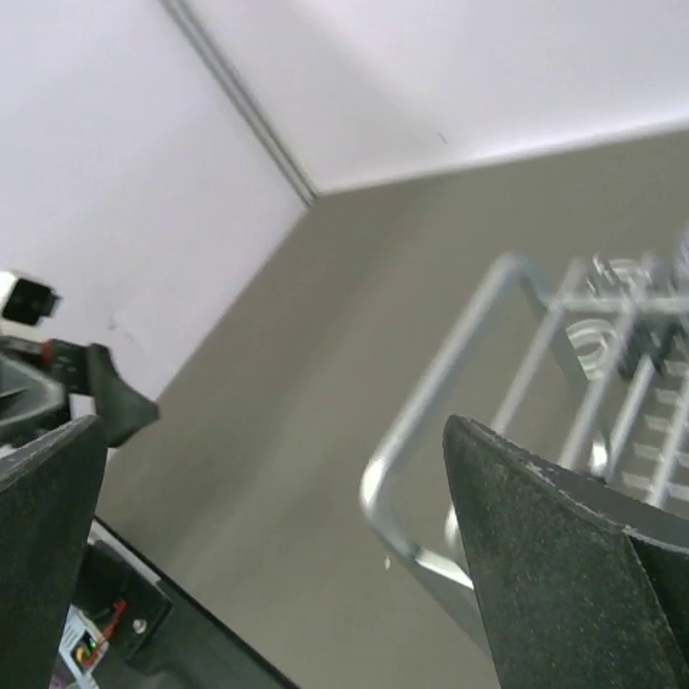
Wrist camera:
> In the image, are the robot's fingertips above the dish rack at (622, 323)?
no
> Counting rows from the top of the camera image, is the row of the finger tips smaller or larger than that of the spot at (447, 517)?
smaller
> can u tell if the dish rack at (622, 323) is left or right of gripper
right
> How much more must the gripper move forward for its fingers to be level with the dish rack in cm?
19.0
